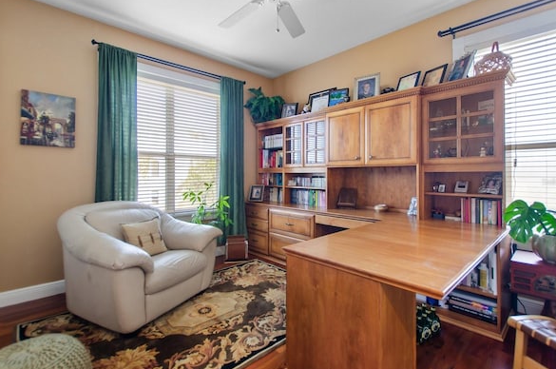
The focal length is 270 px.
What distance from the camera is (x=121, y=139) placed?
291 cm

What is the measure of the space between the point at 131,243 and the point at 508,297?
3.16 m

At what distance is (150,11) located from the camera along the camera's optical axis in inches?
106

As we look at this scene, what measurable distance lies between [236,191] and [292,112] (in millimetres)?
1466

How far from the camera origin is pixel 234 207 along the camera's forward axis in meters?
3.92

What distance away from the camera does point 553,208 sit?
2183 mm

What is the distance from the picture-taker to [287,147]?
12.8 feet

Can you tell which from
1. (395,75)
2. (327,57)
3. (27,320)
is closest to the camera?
(27,320)

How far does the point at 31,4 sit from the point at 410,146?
3.80 m

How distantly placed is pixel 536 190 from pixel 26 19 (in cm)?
472

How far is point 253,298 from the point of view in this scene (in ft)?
8.41

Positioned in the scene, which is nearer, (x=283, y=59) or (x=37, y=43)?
(x=37, y=43)

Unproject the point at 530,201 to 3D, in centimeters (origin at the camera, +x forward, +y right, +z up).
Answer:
(229, 210, -14)

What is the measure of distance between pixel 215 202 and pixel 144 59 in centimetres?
199

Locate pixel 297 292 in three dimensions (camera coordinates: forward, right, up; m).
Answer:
(1.54, 0.11, -0.61)

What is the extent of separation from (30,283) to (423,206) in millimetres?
3760

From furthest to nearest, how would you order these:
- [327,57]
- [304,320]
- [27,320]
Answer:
[327,57] → [27,320] → [304,320]

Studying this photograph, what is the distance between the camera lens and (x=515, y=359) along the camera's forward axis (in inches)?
57.0

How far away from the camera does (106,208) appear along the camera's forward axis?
255cm

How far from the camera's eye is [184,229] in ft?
8.95

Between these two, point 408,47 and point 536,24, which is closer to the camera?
point 536,24

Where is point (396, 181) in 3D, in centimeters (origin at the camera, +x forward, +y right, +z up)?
(305, 132, 4)

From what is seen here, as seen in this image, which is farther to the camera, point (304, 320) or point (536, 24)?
point (536, 24)
